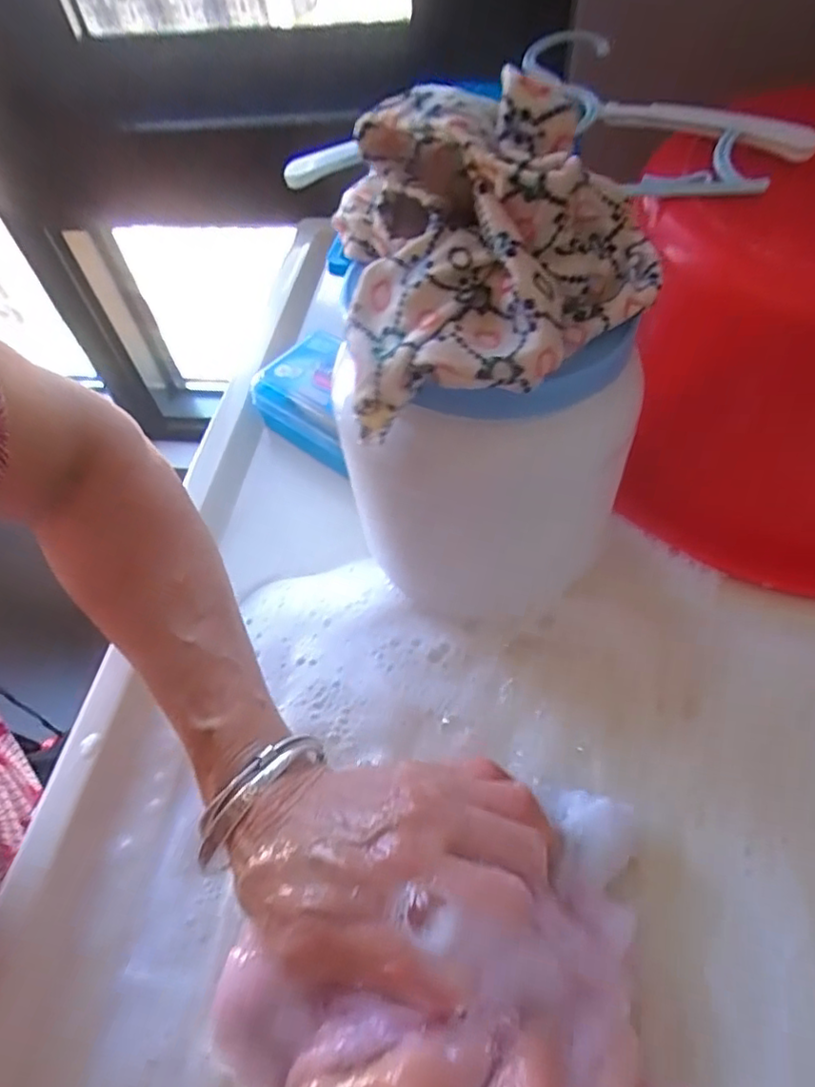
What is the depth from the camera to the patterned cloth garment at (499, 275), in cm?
22.1
